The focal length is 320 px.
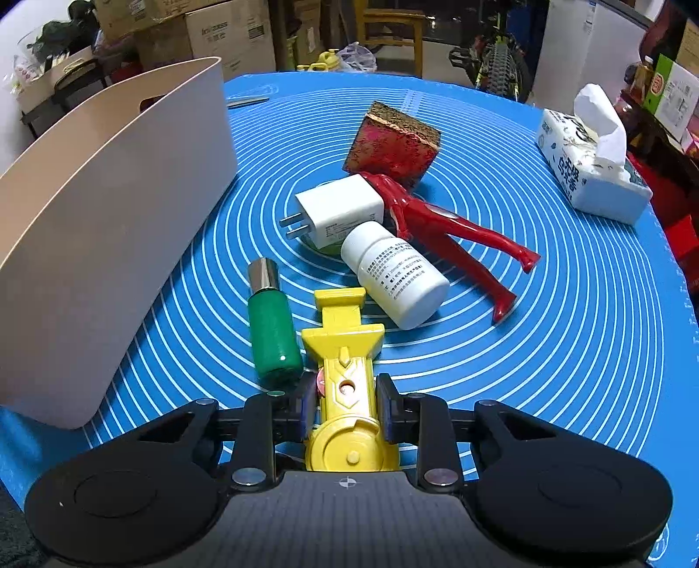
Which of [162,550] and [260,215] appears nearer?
[162,550]

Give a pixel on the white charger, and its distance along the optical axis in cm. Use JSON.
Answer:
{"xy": [339, 209], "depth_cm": 18.4}

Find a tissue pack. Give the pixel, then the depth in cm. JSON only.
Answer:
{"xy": [590, 174], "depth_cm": 21.1}

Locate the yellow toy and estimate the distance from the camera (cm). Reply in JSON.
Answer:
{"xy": [345, 372], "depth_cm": 14.1}

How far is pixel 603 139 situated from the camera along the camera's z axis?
199 mm

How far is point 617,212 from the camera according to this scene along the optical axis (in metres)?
0.23

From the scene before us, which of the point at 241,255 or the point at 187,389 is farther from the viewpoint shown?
the point at 241,255

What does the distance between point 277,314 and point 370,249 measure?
0.201 feet

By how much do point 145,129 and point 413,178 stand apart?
0.19 m

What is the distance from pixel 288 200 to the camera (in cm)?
25.4

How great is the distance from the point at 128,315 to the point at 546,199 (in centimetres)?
35.1

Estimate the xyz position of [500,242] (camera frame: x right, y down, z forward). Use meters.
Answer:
(0.088, -0.037, 0.171)

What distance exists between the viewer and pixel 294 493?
5.3 centimetres

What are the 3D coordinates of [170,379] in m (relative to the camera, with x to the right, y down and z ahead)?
(-0.108, 0.045, 0.173)

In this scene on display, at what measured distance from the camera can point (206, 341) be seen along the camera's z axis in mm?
187

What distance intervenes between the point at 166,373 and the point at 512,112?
509 mm

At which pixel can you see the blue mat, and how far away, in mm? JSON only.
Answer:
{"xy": [568, 350], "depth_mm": 173}

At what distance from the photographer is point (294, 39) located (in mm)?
1020

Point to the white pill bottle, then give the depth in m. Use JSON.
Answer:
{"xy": [396, 275], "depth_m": 0.166}

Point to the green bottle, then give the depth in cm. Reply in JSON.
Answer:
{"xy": [273, 332], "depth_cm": 16.4}

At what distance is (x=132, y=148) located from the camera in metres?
0.13

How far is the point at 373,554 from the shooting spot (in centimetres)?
3.9

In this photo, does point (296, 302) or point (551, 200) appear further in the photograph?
point (551, 200)
